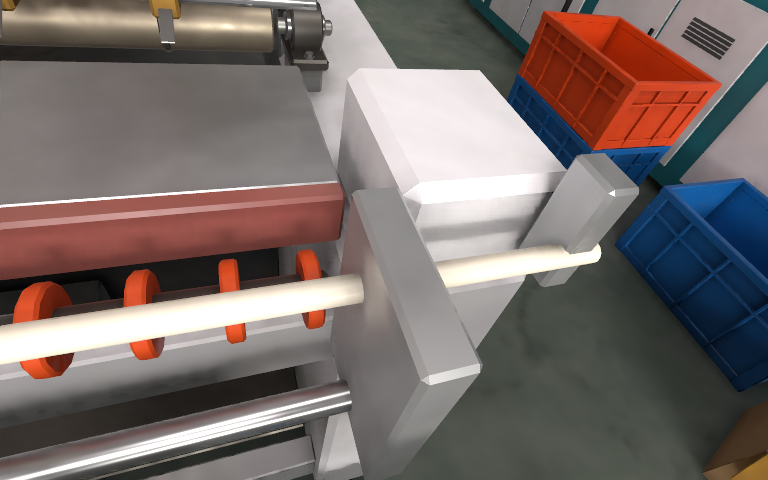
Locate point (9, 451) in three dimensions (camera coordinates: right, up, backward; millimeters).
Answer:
(-626, -354, -697)

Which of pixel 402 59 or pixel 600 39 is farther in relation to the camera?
pixel 402 59

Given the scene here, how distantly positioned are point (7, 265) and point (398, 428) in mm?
283

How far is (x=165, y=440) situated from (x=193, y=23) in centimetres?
41.1

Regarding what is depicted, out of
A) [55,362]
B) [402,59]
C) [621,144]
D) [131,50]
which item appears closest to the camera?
[55,362]

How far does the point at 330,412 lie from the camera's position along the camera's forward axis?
308 mm

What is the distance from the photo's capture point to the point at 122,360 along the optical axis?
1.136 ft

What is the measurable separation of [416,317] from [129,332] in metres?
0.140

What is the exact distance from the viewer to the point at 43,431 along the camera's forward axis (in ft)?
2.376

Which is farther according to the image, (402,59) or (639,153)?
(402,59)

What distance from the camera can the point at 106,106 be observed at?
359mm

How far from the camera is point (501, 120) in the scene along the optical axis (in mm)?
342

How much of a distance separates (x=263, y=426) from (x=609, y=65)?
1557 millimetres

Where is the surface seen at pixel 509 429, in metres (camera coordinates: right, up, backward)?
(0.319, -0.482, -1.059)

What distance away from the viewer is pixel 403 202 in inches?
9.44

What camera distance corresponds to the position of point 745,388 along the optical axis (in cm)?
123.1

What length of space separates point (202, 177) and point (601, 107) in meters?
1.507

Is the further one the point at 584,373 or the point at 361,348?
the point at 584,373

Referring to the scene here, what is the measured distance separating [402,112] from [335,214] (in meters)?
0.097

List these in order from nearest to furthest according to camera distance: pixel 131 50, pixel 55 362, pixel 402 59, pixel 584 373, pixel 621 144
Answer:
pixel 55 362, pixel 131 50, pixel 584 373, pixel 621 144, pixel 402 59

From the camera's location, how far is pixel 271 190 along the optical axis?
32.1 centimetres

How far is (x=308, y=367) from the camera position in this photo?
721 millimetres

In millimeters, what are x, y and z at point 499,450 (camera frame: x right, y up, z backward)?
(283, -515, -1020)
